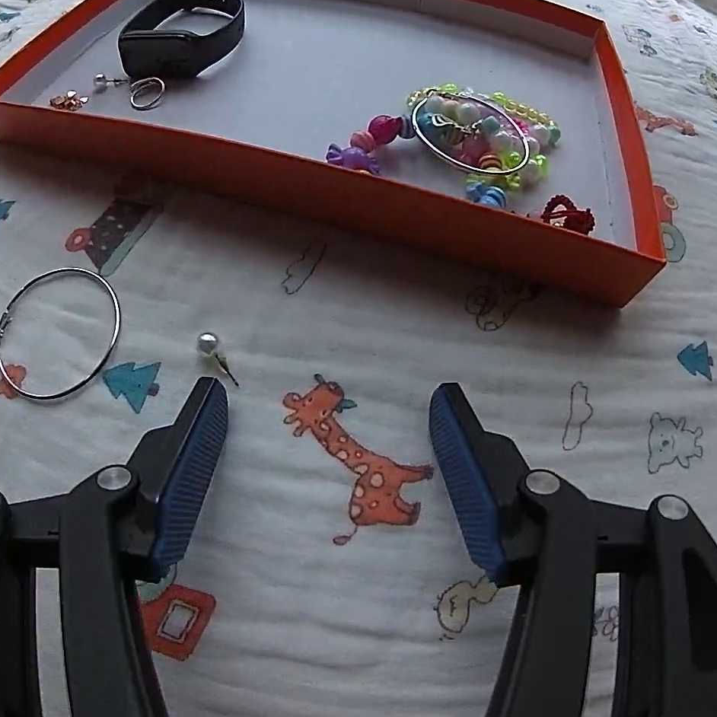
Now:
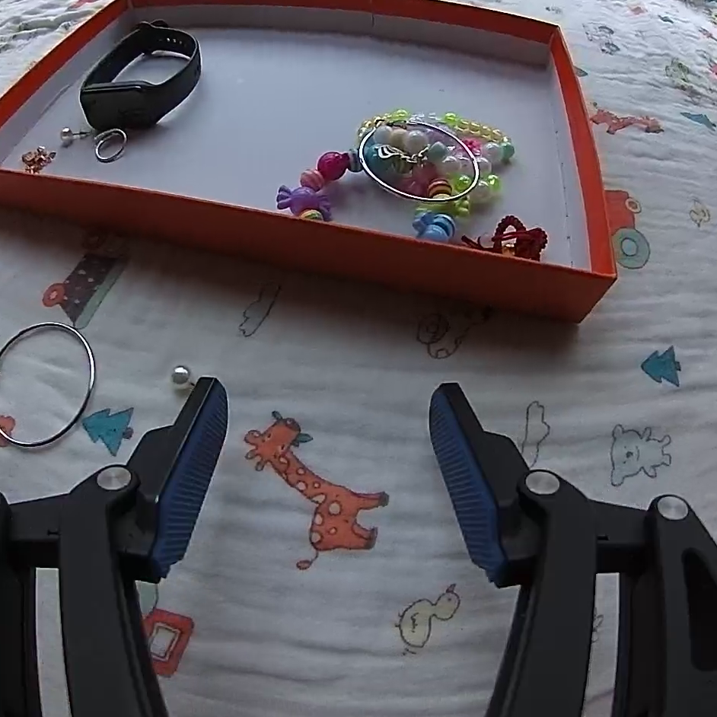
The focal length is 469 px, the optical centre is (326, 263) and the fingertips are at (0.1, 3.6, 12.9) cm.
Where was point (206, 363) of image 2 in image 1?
[244, 319]
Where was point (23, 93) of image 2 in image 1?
[55, 38]
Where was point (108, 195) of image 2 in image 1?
[147, 135]
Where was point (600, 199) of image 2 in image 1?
[647, 186]
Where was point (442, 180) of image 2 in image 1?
[493, 154]
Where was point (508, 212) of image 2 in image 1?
[558, 192]
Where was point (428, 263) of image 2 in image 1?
[480, 233]
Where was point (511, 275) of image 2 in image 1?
[564, 250]
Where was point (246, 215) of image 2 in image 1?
[299, 164]
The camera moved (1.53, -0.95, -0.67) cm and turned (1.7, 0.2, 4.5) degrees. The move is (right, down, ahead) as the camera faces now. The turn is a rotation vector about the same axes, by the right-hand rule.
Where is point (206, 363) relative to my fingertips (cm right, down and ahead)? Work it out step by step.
Same point in image 1: (244, 319)
Lens distortion: too large to triangulate
Depth: about 14.8 cm
Right of the camera: about -3.9 cm
Down from the camera: about 3.3 cm
Offset = (right, down, depth) - fingertips = (-3.9, 3.3, 14.8) - (0.1, 3.6, 12.9) = (-4.0, -0.3, 1.9) cm
Between the fingers? no
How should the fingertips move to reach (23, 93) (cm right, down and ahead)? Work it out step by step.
Same point in image 1: (55, 38)
Lens distortion: too large to triangulate
Depth: about 22.3 cm
Right of the camera: about -18.0 cm
Down from the camera: about -10.1 cm
Offset = (right, down, depth) - fingertips = (-18.0, -10.1, 22.3) - (0.1, 3.6, 12.9) = (-18.1, -13.7, 9.4) cm
Between the fingers? no
